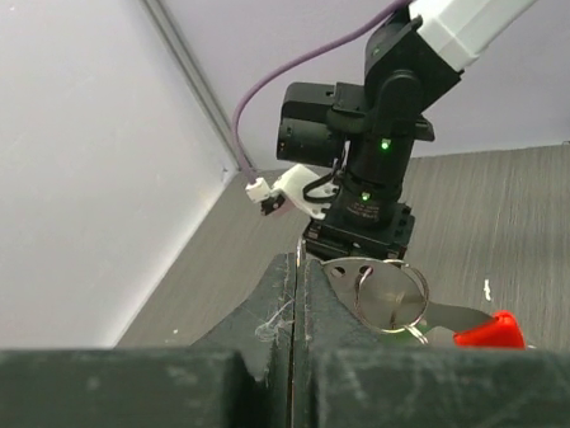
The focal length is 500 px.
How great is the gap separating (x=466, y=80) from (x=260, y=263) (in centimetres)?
43.8

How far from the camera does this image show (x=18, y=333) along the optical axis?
702 millimetres

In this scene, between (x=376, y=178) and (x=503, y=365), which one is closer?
(x=503, y=365)

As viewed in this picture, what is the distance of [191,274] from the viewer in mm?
858

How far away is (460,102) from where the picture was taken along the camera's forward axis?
31.65 inches

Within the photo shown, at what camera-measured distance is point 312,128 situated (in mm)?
422

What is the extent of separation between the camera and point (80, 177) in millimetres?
789

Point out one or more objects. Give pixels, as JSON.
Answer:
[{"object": "red oval tag", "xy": [495, 332]}]

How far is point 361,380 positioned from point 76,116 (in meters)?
0.841

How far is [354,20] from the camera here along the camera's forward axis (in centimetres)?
78.1

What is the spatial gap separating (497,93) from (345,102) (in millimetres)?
466

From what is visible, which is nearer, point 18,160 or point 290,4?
point 18,160

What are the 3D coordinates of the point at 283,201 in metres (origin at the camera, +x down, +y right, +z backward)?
(-0.013, -0.001, -0.505)

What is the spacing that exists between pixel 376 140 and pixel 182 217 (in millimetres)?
624

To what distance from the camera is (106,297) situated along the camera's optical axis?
819 mm

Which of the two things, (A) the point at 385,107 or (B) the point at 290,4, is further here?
(B) the point at 290,4

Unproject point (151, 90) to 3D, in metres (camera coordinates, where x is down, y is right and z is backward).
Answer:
(-0.225, -0.243, -0.910)

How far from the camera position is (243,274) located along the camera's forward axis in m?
0.798
